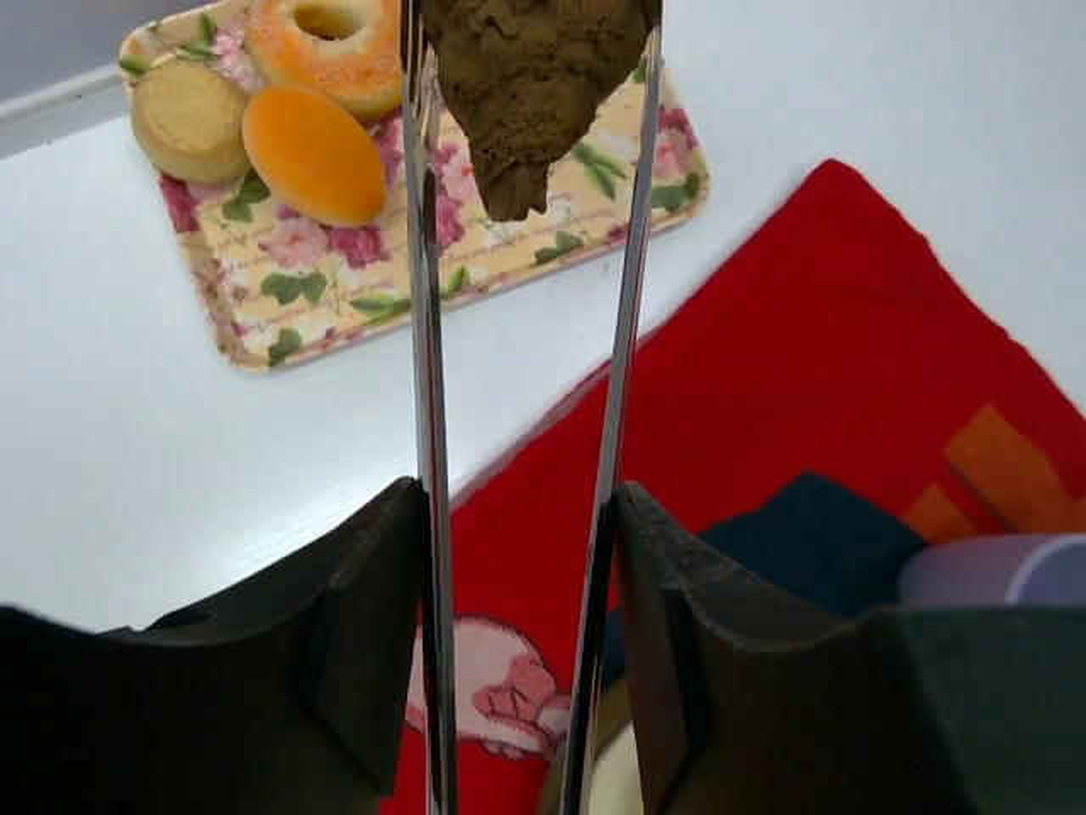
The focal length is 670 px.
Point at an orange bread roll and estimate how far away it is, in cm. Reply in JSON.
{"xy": [314, 157], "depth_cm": 33.8}
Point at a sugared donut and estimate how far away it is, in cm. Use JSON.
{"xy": [330, 46], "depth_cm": 35.2}
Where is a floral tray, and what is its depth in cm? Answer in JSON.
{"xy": [292, 289], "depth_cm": 37.7}
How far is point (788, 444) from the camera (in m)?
0.377
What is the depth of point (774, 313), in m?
0.380
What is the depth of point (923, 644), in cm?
3.3
